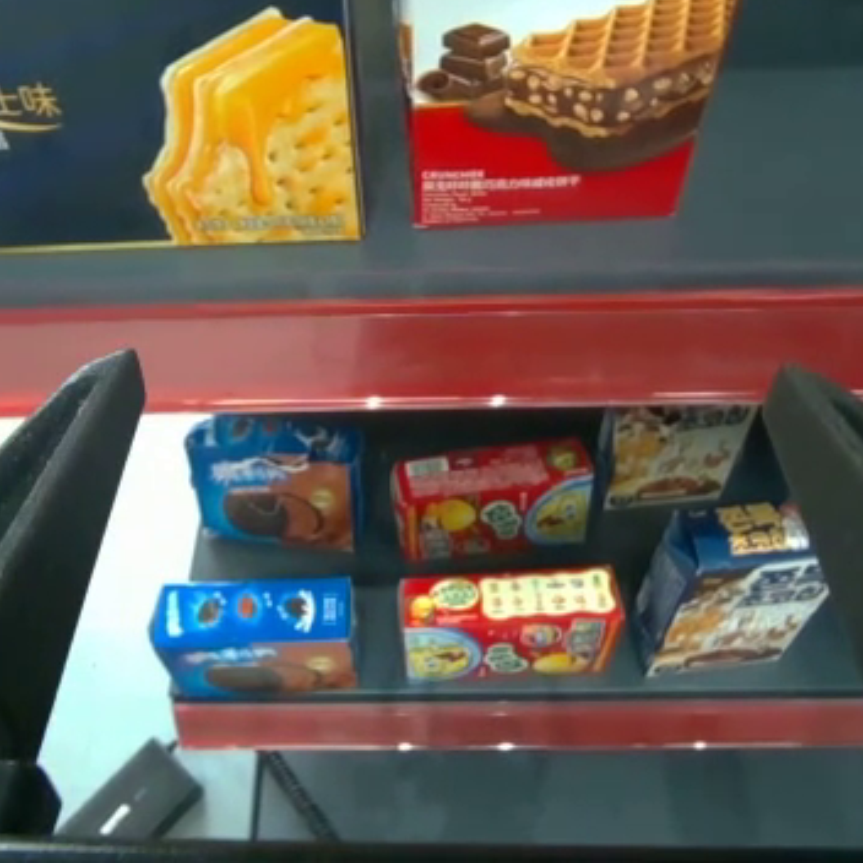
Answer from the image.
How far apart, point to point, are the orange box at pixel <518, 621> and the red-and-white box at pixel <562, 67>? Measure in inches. roughly 15.0 in
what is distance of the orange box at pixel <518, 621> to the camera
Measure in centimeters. roughly 52.9 cm
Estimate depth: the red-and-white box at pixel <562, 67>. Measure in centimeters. roughly 22.9 cm
